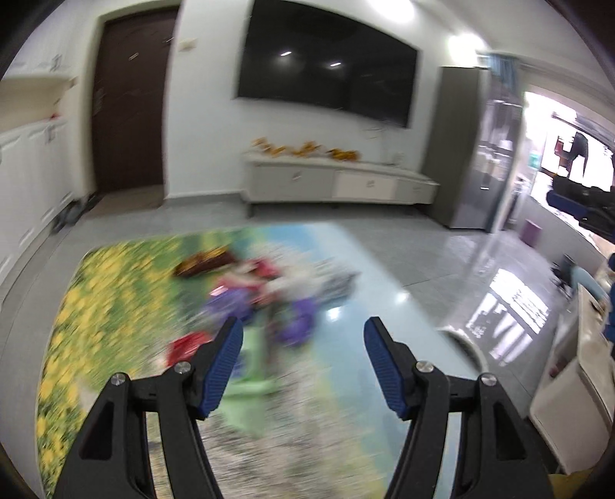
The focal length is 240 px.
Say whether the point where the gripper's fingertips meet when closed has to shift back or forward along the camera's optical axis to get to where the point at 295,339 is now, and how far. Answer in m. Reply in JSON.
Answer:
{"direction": "forward", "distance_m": 0.125}

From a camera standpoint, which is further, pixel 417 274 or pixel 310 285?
pixel 417 274

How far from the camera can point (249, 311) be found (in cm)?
27.3

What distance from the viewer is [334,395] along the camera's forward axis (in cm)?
22.0

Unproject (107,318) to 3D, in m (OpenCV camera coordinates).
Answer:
(-0.276, 0.084, 0.238)

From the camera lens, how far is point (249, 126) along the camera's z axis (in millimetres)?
1472

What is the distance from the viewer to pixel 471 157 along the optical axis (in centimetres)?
161.4

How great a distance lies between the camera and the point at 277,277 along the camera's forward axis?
0.346 metres

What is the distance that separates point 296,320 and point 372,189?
1.780 metres

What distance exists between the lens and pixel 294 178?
1544 mm

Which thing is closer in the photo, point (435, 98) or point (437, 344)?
point (437, 344)

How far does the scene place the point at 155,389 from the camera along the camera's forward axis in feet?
0.209

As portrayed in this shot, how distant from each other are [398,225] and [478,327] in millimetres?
1169

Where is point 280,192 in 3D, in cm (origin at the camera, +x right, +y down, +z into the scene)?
(-16.0, -45.6, 156.8)

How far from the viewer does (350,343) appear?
281mm

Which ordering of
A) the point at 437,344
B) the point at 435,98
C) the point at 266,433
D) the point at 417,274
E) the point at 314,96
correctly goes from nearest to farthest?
the point at 266,433 < the point at 437,344 < the point at 417,274 < the point at 314,96 < the point at 435,98

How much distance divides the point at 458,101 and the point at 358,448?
262.3 centimetres

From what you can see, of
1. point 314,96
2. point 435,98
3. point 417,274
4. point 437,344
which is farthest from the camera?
point 435,98

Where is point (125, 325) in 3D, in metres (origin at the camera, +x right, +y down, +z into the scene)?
(-0.237, 0.089, 0.239)

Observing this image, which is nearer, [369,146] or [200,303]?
[200,303]

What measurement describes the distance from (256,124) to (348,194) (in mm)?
877

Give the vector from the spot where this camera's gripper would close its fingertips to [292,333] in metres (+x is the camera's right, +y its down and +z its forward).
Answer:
(-0.013, 0.050, 0.127)

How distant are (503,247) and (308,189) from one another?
2.465 meters

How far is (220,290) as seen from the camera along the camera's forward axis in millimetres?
299

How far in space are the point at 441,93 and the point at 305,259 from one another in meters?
2.559

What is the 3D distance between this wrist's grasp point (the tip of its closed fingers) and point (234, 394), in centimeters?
14.6

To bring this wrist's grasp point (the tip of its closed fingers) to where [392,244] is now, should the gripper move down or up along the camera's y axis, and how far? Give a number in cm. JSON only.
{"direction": "up", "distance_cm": 13.9}
